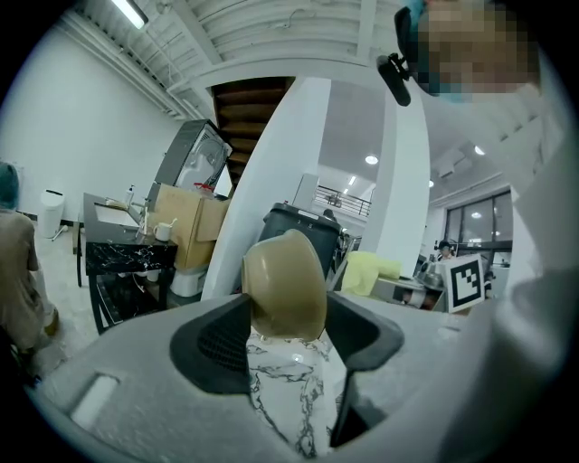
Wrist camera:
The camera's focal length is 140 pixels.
Depth-wise, of the spot at pixel <328, 174> and the spot at pixel <224, 204>, the nearer is the spot at pixel <224, 204>.
As far as I can tell, the spot at pixel <216, 128> is 127.9 cm from the camera.
The distance separating the spot at pixel <224, 204> and the spot at pixel <206, 214> is roughly 16.2 cm.
The additional distance from the camera to the spot at pixel <244, 199>, beyond the spot at pixel <206, 214>, is 14.5 cm.
The spot at pixel <324, 120> has a depth from the camera of 247.1 cm.
The estimated distance from the spot at pixel <324, 120> to the spot at pixel <328, 174> is 325.8 cm.
The estimated depth of the spot at pixel <218, 273> from the camera is 85.2 cm.
